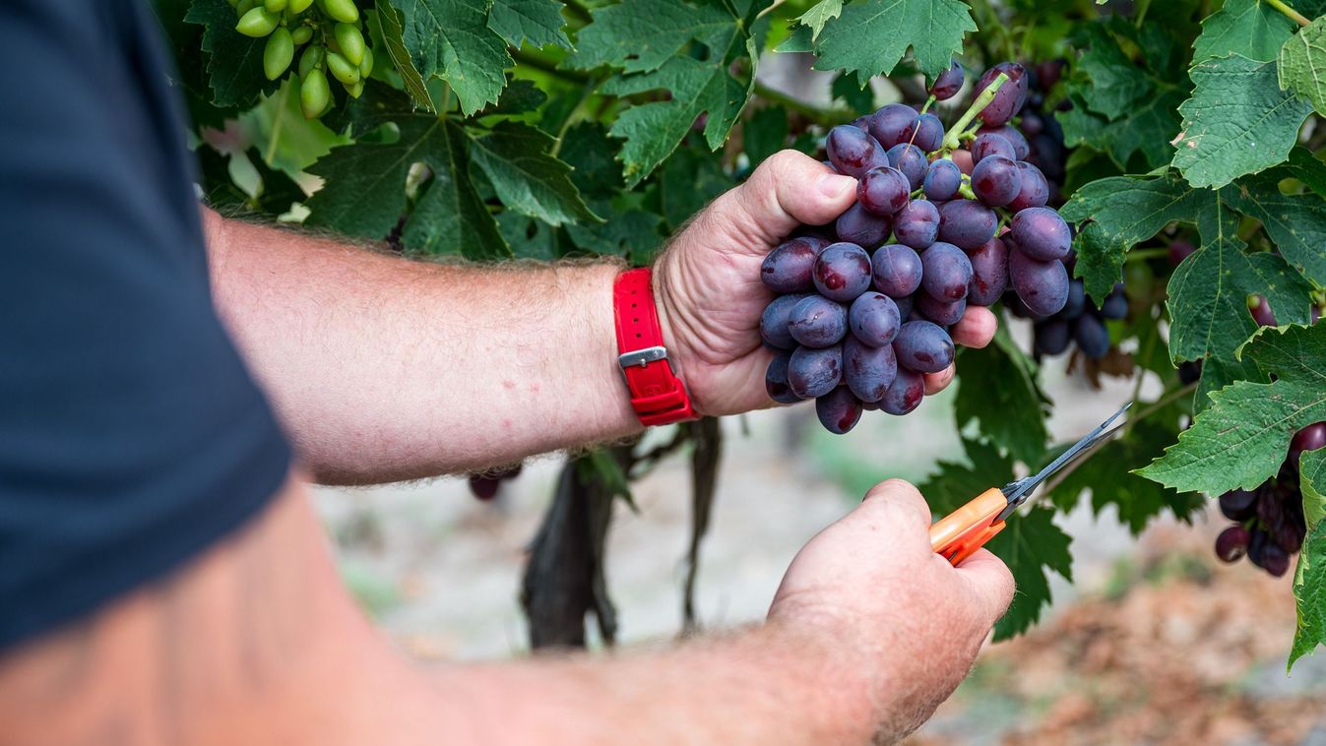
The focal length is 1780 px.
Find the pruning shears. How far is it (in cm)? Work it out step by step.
Location: (1001, 502)
Opposite edges: (935, 550), (1131, 404)
Size in the image = sqrt((1131 - 935)^2 + (550 - 404)^2) = 244 px
Real size: about 9.8 cm
Depth = focal length * real size / size in the image = 1780 * 9.8 / 244 = 71.5 cm
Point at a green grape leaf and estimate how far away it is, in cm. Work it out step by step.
Location: (385, 182)
Opposite edges: (337, 148), (509, 251)
Size in the image = sqrt((509 - 337)^2 + (251 - 148)^2) = 200 px
Real size: about 9.4 cm
Depth = focal length * real size / size in the image = 1780 * 9.4 / 200 = 83.7 cm
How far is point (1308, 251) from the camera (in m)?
0.721
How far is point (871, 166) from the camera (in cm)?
70.1
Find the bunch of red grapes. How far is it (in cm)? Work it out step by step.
Location: (912, 253)
Opposite edges: (791, 402), (1028, 76)
Size in the image = sqrt((1028 - 791)^2 + (402 - 76)^2) = 403 px
Real size: about 15.8 cm
Depth = focal length * real size / size in the image = 1780 * 15.8 / 403 = 69.8 cm
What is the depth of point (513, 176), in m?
0.817
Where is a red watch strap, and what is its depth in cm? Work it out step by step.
Location: (646, 352)
Opposite edges: (623, 272), (664, 424)
Size in the image = sqrt((664 - 623)^2 + (424 - 272)^2) = 157 px
Real size: about 7.1 cm
Depth = focal length * real size / size in the image = 1780 * 7.1 / 157 = 80.5 cm
